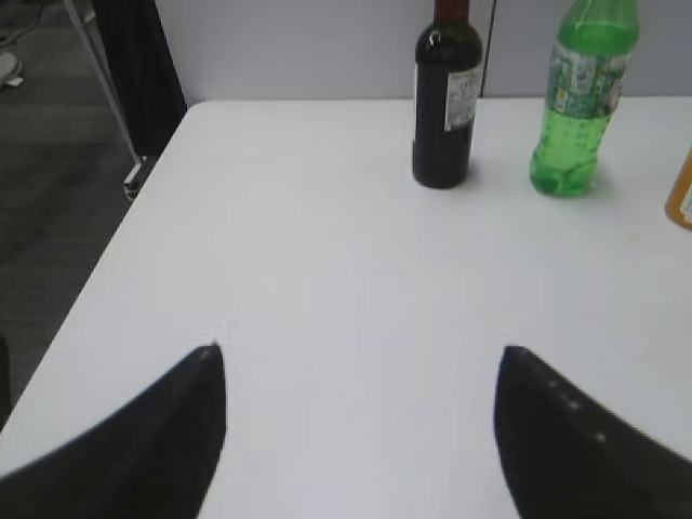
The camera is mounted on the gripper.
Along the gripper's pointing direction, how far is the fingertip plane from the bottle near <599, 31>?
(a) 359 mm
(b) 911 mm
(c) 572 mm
(a)
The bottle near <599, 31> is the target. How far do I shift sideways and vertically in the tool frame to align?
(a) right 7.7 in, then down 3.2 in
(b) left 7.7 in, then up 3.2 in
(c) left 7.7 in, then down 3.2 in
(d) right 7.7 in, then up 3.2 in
(d)
